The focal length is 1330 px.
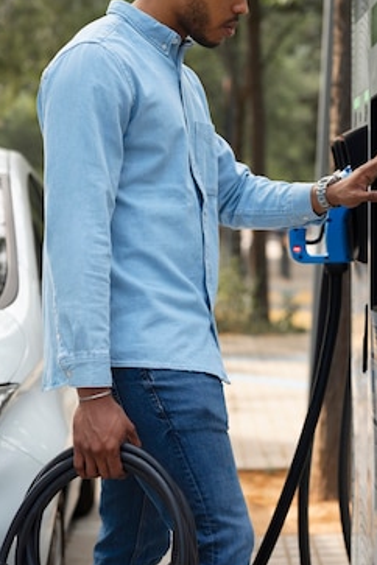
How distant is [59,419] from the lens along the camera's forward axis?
3.73m

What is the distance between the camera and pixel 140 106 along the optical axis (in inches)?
107

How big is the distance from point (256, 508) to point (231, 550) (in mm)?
3644

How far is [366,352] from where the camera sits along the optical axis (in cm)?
326

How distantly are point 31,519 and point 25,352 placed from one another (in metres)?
0.85

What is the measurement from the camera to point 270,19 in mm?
22507

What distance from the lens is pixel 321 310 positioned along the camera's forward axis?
404 centimetres

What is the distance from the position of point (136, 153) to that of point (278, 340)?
12.3 m

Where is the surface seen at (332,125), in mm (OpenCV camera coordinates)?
(678, -741, 6240)

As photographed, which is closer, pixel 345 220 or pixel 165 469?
pixel 165 469

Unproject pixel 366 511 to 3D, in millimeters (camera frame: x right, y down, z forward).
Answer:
(445, 570, 3339)

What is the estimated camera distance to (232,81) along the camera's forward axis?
1928cm

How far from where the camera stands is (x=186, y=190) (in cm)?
278

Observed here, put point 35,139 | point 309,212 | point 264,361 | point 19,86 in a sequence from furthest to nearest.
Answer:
point 35,139, point 19,86, point 264,361, point 309,212

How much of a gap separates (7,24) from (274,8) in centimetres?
467

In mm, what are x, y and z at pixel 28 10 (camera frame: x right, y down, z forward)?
(-2478, -4227, 20609)

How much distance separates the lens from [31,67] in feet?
67.4

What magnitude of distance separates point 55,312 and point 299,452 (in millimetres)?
1037

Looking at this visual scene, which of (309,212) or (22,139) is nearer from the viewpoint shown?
(309,212)

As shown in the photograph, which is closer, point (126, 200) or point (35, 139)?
point (126, 200)

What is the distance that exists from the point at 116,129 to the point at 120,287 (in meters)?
0.32

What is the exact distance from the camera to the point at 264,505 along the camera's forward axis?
641 centimetres

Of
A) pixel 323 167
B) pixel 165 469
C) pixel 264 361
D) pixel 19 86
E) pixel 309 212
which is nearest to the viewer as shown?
pixel 165 469
